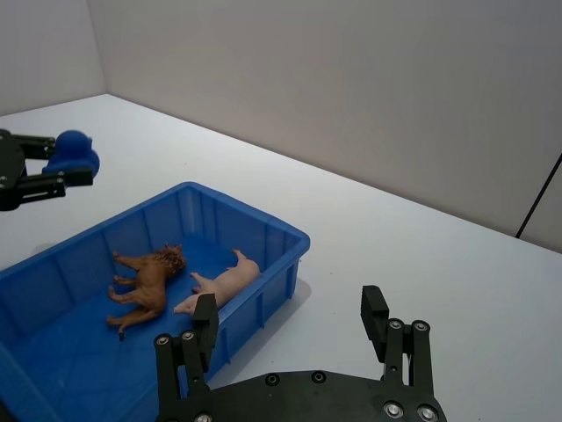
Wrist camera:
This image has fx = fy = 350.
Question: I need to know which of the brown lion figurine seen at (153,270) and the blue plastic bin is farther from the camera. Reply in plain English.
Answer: Of the brown lion figurine seen at (153,270) and the blue plastic bin, the one sitting further away is the brown lion figurine.

